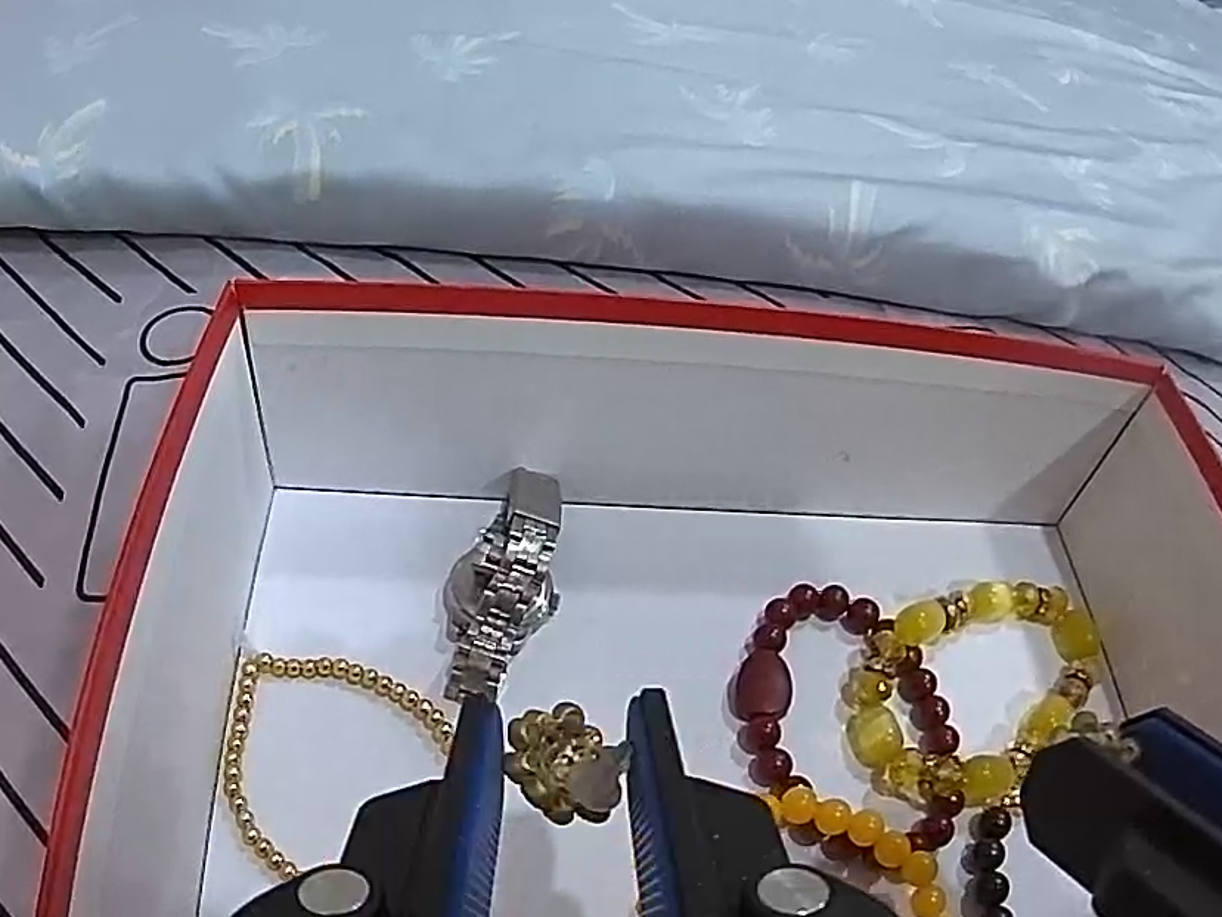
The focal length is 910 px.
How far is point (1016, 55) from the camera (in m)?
0.419
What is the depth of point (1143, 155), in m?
0.365
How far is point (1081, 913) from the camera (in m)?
0.164
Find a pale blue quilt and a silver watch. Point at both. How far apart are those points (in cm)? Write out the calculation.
Pale blue quilt: at (703, 33), depth ≈ 35.3 cm
Silver watch: at (498, 592), depth ≈ 19.5 cm
Offset in the image plane ≈ 22.9 cm
Depth offset = 35.3 - 19.5 = 15.8 cm
Distance = sqrt(offset in the image plane^2 + depth offset^2) = sqrt(22.9^2 + 15.8^2) = 27.8 cm
